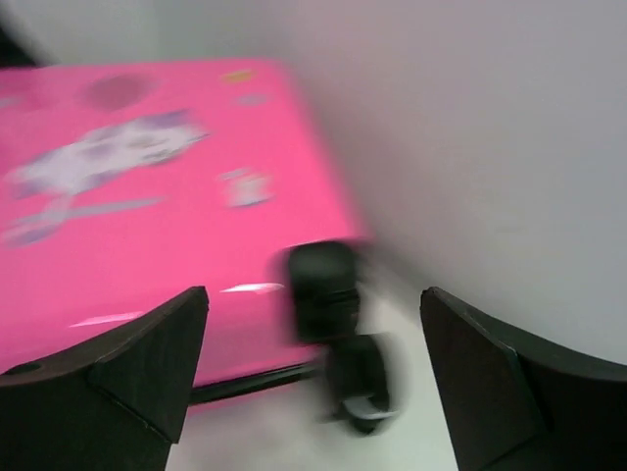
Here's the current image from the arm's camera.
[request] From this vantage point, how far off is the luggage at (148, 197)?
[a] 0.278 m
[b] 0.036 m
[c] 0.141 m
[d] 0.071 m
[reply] a
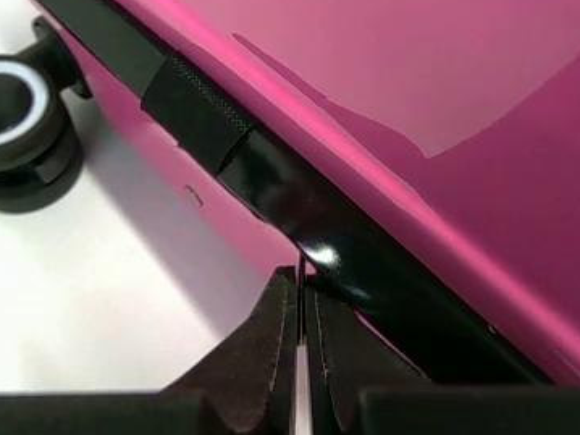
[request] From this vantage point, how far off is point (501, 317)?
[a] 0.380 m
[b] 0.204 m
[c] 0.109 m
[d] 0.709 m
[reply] c
